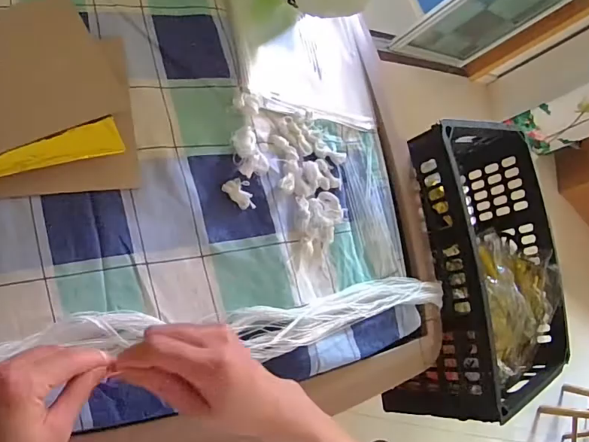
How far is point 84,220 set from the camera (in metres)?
0.372

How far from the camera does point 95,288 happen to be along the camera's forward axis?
36.4 cm

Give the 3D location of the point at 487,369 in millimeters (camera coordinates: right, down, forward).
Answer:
(300, 210, 625)

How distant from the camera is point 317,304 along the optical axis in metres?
0.480

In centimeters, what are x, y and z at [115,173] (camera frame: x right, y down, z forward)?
(-16.0, -4.4, 39.5)

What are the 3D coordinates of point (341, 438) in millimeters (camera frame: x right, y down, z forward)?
(46, 172, 346)

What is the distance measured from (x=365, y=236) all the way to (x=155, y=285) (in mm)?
274

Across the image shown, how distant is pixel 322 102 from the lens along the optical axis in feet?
1.859

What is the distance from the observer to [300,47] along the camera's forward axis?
57.8 centimetres

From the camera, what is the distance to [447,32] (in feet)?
6.528

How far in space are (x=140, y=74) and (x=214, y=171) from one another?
0.411 ft

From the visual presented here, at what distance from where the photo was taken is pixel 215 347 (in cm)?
27.0

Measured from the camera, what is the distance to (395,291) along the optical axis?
55.5 centimetres

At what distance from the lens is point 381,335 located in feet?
1.751

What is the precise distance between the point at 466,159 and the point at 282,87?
0.531m
